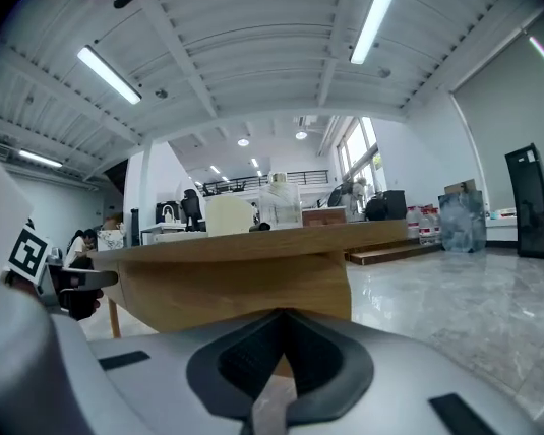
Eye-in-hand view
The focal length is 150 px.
- Okay, how far behind the point at column 267, row 190 does the point at column 391, row 244 sit?
- 1.7 meters.
- Let me know whether the point at column 345, row 219 is farther from the camera than 0.8 meters. (Y/N)
- Y.
- Estimate the distance that separates the point at column 406, row 272 and the point at column 326, row 171.
- 6.5 meters.
- quick check: the point at column 365, row 254 or the point at column 406, row 272 closer to cam?
- The point at column 406, row 272.
- What's the distance between the point at column 383, row 125 and the point at column 365, row 254?
- 3.8 meters.
- The point at column 383, row 125 or the point at column 326, row 171, farther from camera?
- The point at column 326, row 171.
